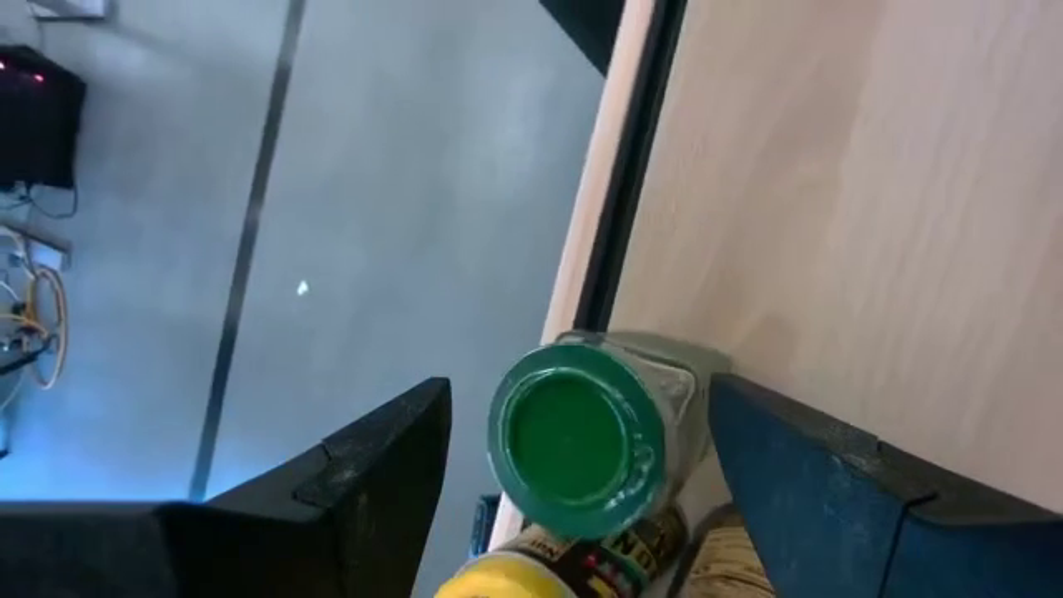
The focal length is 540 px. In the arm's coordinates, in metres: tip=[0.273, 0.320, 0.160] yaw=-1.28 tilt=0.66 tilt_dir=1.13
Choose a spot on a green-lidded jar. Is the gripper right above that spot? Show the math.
Green-lidded jar: at (572, 441)
Where the gripper would land: (603, 393)
Error right in the image: about -0.009 m
Error up in the image: about -0.011 m
Image right, in the arm's axes = (cos(yaw), sin(yaw)) = (cos(-1.28), sin(-1.28)) = (0.287, -0.958)
Image up, in the arm's axes = (-sin(yaw), cos(yaw)) = (0.958, 0.287)
Move = error right * image right + error up * image up = -0.009 * (0.287, -0.958) + (-0.011) * (0.958, 0.287) = (-0.013, 0.005) m
New position = tip + move = (0.273, 0.320) + (-0.013, 0.005) = (0.260, 0.325) m
Length of the move = sqrt((-0.013)^2 + 0.005^2) = 0.014 m
Lined up (within 0.02 m)? 0.014 < 0.02, so yes
